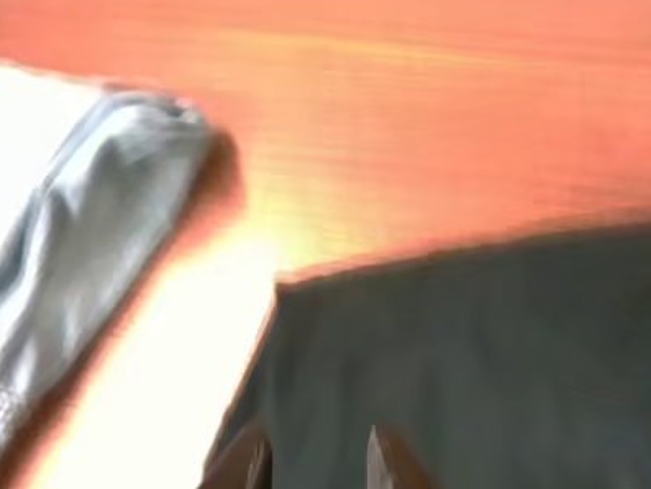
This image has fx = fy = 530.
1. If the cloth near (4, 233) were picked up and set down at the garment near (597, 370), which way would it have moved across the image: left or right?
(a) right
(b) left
a
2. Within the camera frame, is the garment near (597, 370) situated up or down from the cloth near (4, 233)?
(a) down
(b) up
a
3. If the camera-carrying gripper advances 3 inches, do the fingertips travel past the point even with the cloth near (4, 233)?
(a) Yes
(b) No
b
